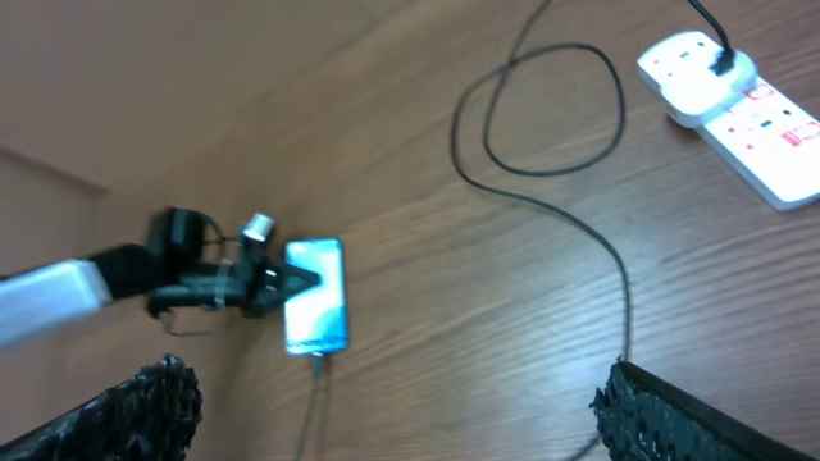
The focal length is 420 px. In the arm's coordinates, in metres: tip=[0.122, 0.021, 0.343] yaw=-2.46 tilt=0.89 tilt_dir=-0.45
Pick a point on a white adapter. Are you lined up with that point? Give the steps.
White adapter: pixel (698, 91)
Where the gripper would land if it went straight down: (584, 383)
Gap right in the image ≈ 0.137 m
Gap up in the image ≈ 0.250 m
Image right, in the arm's axes = (cos(yaw), sin(yaw)) = (cos(-2.46), sin(-2.46)) = (-0.777, -0.630)
Image up, in the arm's axes = (-sin(yaw), cos(yaw)) = (0.630, -0.777)
Move = gap right × image right + gap up × image up = 0.137 × (-0.777, -0.630) + 0.250 × (0.630, -0.777) = (0.051, -0.281) m
Target = tip + move = (0.122, 0.021) + (0.051, -0.281) = (0.173, -0.260) m
Length of the move = √(0.051² + (-0.281)²) = 0.286 m
Lined up (within 0.02 m)? 0.286 ≥ 0.02, so no
